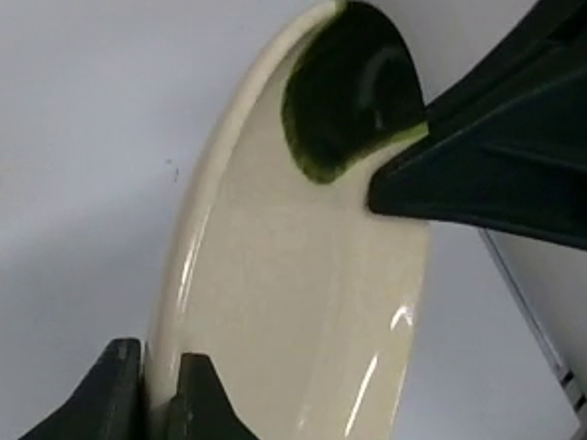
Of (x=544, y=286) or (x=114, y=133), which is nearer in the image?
(x=114, y=133)

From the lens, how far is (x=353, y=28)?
0.177 meters

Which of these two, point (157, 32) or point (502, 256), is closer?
point (157, 32)

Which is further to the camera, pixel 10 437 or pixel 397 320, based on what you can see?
pixel 10 437

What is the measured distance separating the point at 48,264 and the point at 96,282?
0.035 meters

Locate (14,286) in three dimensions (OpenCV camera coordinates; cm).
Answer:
(-17.4, 4.1, 46.7)

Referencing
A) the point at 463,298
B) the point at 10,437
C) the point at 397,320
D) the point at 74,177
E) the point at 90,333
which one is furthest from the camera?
the point at 463,298

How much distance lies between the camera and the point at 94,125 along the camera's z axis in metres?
0.544

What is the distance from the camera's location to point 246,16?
2.226 feet

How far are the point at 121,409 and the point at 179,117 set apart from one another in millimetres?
506

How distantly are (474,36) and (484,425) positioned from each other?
0.373 meters

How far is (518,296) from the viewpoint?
0.821 meters

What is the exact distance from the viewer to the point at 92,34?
22.37 inches

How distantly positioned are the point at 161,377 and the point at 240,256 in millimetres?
54

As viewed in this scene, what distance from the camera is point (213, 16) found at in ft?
2.145

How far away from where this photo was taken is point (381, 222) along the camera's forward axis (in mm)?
235

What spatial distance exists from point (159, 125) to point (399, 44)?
1.323ft

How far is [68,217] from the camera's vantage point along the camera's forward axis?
1.666 feet

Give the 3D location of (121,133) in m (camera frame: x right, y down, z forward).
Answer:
(-0.124, -0.062, 0.557)

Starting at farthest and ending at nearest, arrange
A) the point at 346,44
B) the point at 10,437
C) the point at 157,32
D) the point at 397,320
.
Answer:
1. the point at 157,32
2. the point at 10,437
3. the point at 397,320
4. the point at 346,44

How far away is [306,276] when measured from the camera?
201 millimetres

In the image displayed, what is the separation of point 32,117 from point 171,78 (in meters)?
0.126

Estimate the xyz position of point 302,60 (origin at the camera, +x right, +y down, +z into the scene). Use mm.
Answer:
(1, -33, 168)
